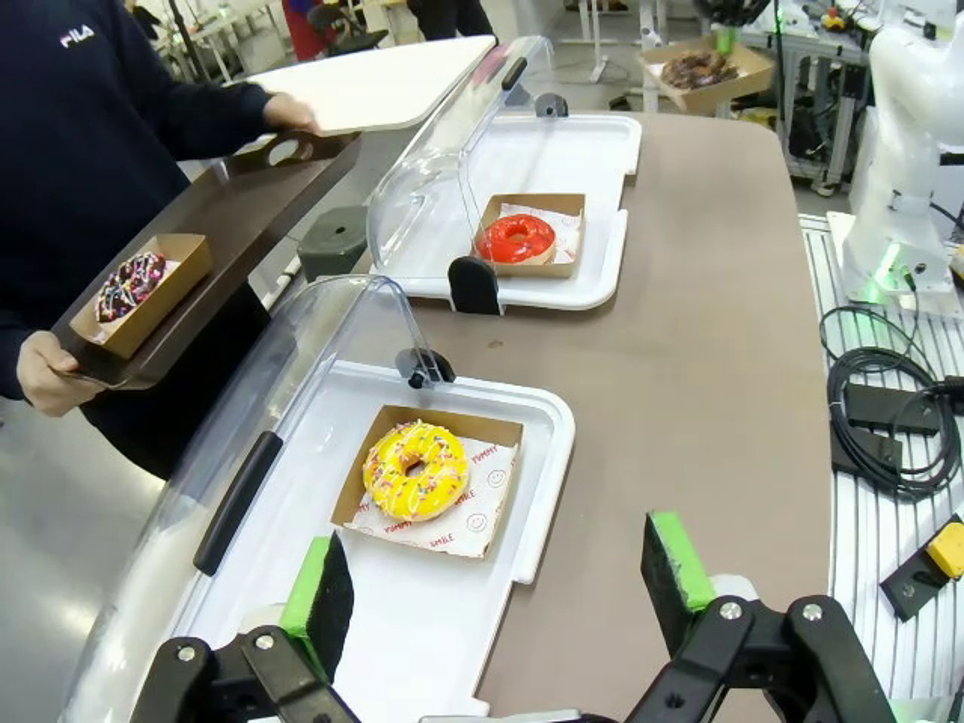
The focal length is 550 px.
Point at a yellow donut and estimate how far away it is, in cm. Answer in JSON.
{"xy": [419, 496], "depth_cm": 45.0}
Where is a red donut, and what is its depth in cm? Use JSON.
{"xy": [517, 240], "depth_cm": 64.6}
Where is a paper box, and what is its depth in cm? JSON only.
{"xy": [463, 530], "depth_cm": 45.1}
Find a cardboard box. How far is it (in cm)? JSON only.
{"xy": [122, 335], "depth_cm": 39.3}
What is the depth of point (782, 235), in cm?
62.8
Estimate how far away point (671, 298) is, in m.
0.59
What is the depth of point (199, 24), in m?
3.02
